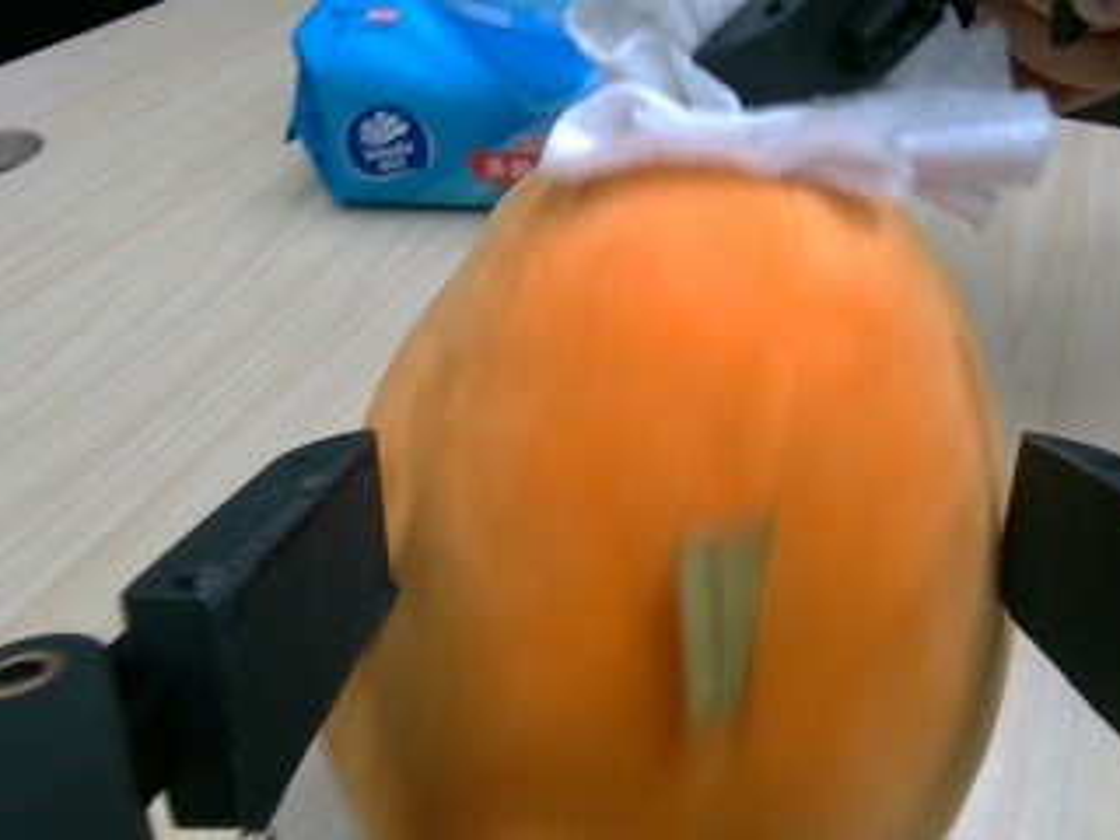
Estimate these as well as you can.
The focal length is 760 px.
Question: Estimate the camera's range to the yellow tag. I need it in cm.
Answer: 8.5 centimeters.

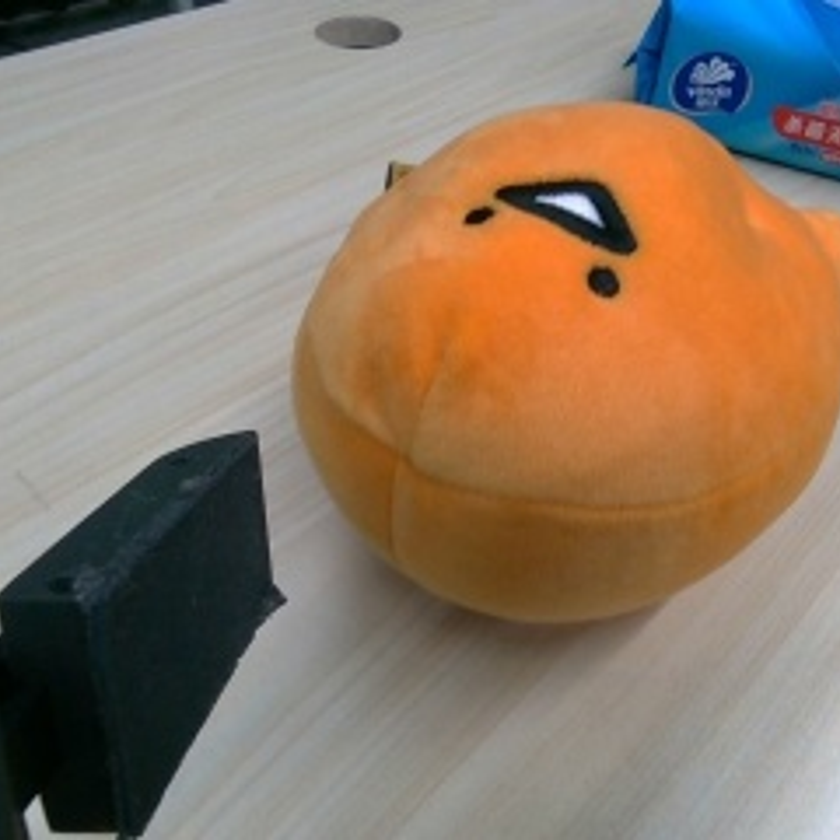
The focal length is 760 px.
Question: Estimate the camera's range to the orange plush toy. I need it in cm.
Answer: 12.5 centimeters.

